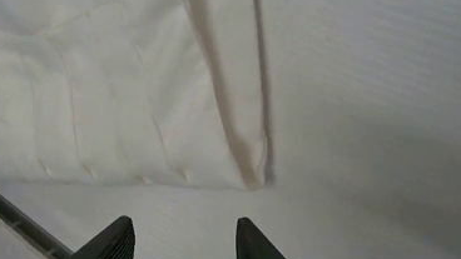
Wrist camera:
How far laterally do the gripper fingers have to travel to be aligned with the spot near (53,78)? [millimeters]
left 82 mm
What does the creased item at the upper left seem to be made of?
White or off-white fabric
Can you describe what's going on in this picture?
A pale, creased piece of cloth with a folded edge lies on a plain light surface. Two dark gripper fingertips poke in from the bottom of the view, and a dark strip runs along the lower left corner. The right side of the surface is empty apart from soft shadows.
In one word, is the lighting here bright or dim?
Dim
